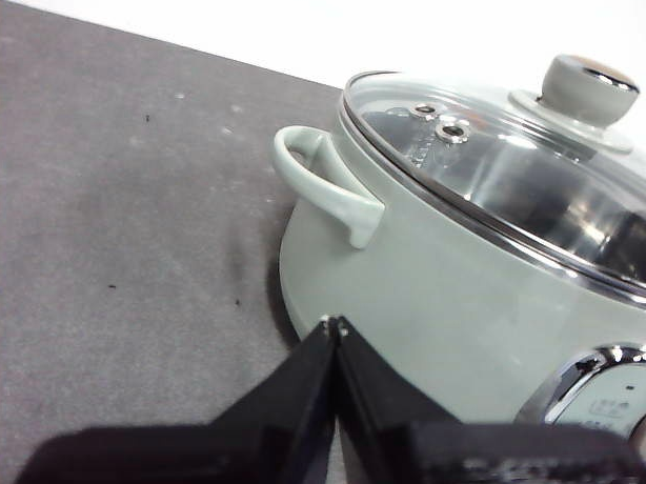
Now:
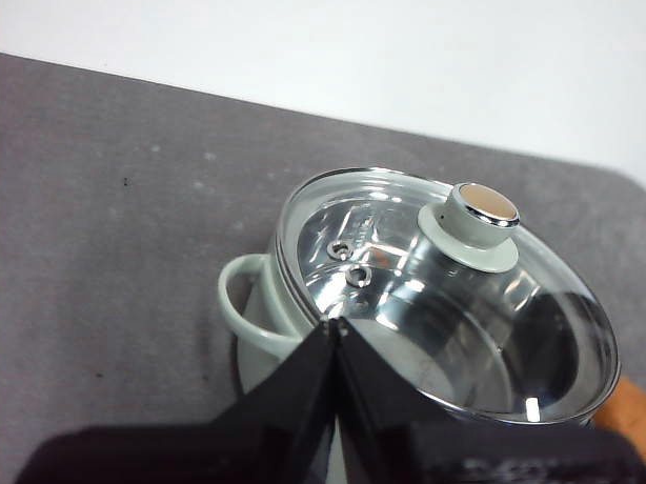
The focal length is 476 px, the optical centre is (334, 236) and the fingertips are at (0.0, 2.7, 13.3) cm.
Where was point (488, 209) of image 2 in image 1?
[607, 71]
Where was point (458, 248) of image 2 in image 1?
[566, 122]
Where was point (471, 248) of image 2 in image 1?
[581, 124]
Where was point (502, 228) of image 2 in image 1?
[623, 93]
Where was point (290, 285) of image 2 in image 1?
[365, 142]
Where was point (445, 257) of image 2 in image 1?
[550, 132]
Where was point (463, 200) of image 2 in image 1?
[575, 62]
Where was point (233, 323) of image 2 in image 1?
[295, 177]
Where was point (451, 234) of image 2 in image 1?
[555, 109]
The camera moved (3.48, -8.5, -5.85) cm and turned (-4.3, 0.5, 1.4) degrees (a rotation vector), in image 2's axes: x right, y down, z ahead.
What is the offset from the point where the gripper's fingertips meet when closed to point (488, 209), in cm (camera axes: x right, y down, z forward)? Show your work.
In image 1: (607, 71)
Lens distortion: small
With the camera's turn undone = (607, 71) rotated by (4.3, -0.5, -1.4) degrees = (605, 24)
Parallax in y = 24 - 209 = -185 px
Pixels from centre = 24 - 236 = -212 px
Depth = (focal length * move down - pixels from centre * move ahead) / parallax = (476 * (-8.5) - (-212) * (-5.85)) / (-185) = (-4046 - 1240.2) / (-185) = -5286.2 / (-185) = 28.6 cm
Right of the camera = (x - centre x) * depth / focal length = (488 - 334) * 28.6 / 476 = 9.3 cm
Down from the camera = (y - centre y) * depth / focal length = (209 - 236) * 28.6 / 476 = -1.6 cm
Offset = (right, down, depth) - fingertips = (9.3, -1.6, 28.6) - (0.0, 2.7, 13.3) = (9.3, -4.3, 15.3) cm
Between the fingers? no
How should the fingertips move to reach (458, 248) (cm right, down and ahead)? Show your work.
In image 1: (566, 122)
Lens distortion: small
With the camera's turn undone = (566, 122) rotated by (4.3, -0.5, -1.4) degrees = (562, 78)
Parallax in y = 78 - 248 = -170 px
Pixels from centre = 78 - 236 = -158 px
Depth = (focal length * move down - pixels from centre * move ahead) / parallax = (476 * (-8.5) - (-158) * (-5.85)) / (-170) = (-4046 - 924.3) / (-170) = -4970.3 / (-170) = 29.2 cm
Right of the camera = (x - centre x) * depth / focal length = (458 - 334) * 29.2 / 476 = 7.6 cm
Down from the camera = (y - centre y) * depth / focal length = (248 - 236) * 29.2 / 476 = 0.7 cm
Offset = (right, down, depth) - fingertips = (7.6, 0.7, 29.2) - (0.0, 2.7, 13.3) = (7.6, -2.0, 15.9) cm
Between the fingers? no
